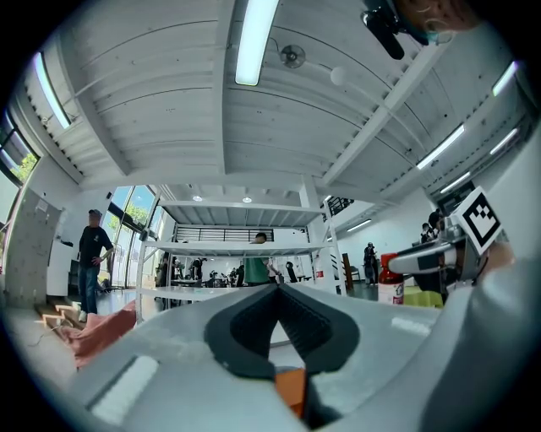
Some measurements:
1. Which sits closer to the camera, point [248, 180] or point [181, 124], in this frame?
point [181, 124]
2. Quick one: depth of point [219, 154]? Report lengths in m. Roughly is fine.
1.5m
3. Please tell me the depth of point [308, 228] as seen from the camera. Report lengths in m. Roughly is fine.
1.9m
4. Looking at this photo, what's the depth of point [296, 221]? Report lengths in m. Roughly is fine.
1.7m
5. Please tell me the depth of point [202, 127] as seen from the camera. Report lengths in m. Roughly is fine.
1.3m
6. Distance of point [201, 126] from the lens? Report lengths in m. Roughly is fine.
1.2m
